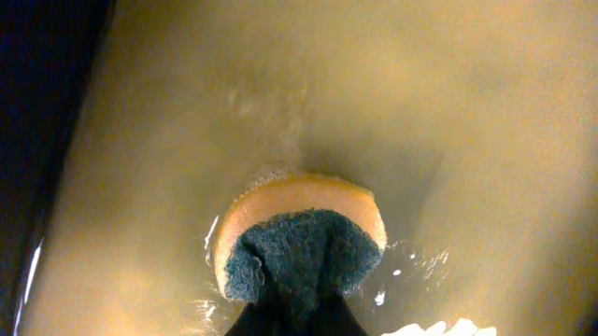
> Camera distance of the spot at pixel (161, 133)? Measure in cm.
It's about 8 cm away.
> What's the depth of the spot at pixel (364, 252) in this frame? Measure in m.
0.08 m, roughly.
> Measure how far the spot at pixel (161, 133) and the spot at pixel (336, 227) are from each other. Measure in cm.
Around 5 cm, point to point.
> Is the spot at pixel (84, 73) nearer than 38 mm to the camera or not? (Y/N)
N
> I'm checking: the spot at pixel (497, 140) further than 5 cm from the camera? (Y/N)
Y
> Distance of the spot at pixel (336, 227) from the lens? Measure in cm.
The camera is 8 cm from the spot at pixel (336, 227).
